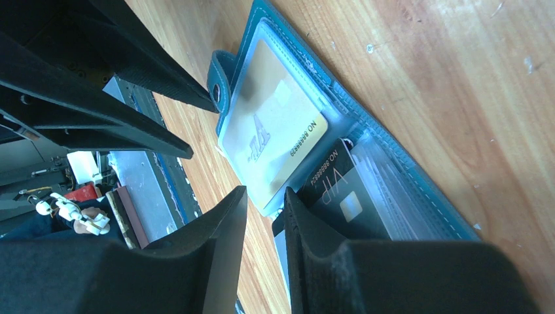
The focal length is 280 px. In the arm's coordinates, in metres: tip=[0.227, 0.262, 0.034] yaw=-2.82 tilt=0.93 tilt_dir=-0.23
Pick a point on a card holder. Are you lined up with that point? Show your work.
Card holder: at (286, 106)
Where the gripper would land if it went straight down: (274, 187)
Error right in the image ≈ 0.009 m
Error up in the image ≈ 0.047 m
Image right, in the arm's axes = (cos(yaw), sin(yaw)) = (cos(-2.82), sin(-2.82)) = (-0.949, -0.316)
Image up, in the arm's axes = (-sin(yaw), cos(yaw)) = (0.316, -0.949)
Move = error right × image right + error up × image up = 0.009 × (-0.949, -0.316) + 0.047 × (0.316, -0.949) = (0.006, -0.047) m
Target = tip + move = (0.227, 0.262) + (0.006, -0.047) = (0.233, 0.215) m
Length of the move = √(0.006² + (-0.047)²) = 0.047 m
Lined up (within 0.02 m)? 0.047 ≥ 0.02, so no
